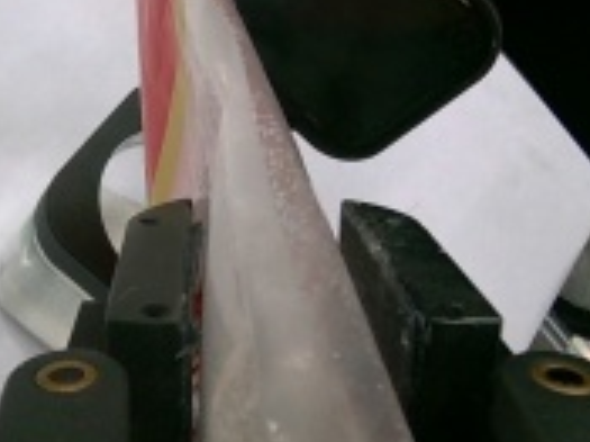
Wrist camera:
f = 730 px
Depth check: is the surface at <399, 187> in front of the surface at <62, 237> from the camera's point of view? Yes or no?
Answer: No.
How far away does the surface at <305, 15> sit from the point where this was shot in m? A rough figure will do.
Answer: 0.22m.
Could you tell me how far apart the surface at <220, 99> and the surface at <399, 187> really are in m? A rough figure will do.
Answer: 0.30m.
The surface at <463, 89> vs the surface at <220, 99>: how much deeper into the scene is the first in m? A rough figure will do.
Answer: 0.12m.
